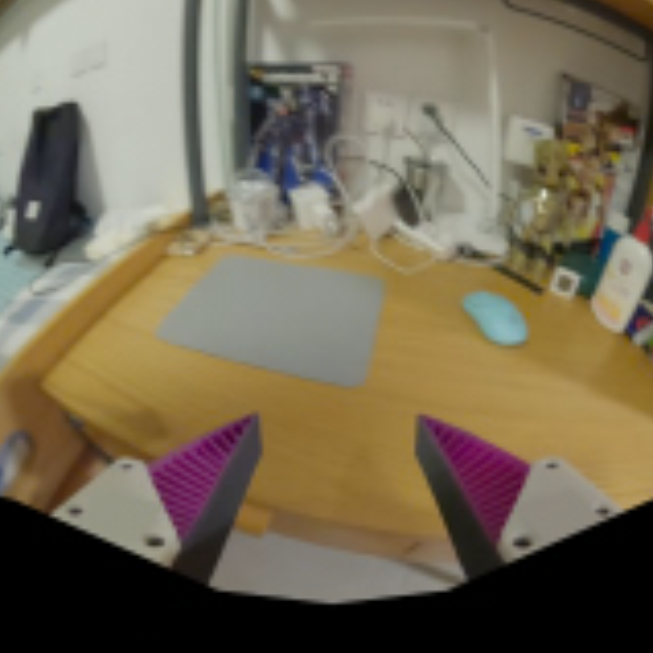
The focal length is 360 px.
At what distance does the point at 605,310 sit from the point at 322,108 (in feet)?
1.97

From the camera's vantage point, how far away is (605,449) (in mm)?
290

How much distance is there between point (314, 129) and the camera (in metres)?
0.59

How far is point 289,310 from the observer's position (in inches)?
18.64

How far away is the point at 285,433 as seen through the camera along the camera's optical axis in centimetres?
33.4

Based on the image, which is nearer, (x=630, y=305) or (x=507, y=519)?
(x=507, y=519)

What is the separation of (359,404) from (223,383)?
0.475 ft

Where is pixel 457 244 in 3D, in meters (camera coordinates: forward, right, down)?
(0.585, 0.229, -0.139)

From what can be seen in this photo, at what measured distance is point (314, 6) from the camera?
1.606ft

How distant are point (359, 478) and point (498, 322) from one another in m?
0.27

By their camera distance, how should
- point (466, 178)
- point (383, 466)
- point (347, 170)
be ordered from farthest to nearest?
point (347, 170), point (466, 178), point (383, 466)

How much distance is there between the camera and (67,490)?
1.335 feet

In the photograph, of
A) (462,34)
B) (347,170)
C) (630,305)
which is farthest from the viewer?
(347,170)

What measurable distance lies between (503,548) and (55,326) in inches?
20.10

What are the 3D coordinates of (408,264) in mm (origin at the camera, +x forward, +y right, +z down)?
(567, 133, -98)

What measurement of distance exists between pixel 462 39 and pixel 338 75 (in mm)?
253

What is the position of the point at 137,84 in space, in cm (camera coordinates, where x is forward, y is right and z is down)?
(67.9, -50.7, -61.1)

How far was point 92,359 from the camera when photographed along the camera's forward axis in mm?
384

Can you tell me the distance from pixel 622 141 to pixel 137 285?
895mm

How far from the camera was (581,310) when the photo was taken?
1.579 ft

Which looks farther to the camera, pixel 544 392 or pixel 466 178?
pixel 466 178

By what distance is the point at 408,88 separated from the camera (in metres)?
0.56

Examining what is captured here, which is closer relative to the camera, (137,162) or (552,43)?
(552,43)
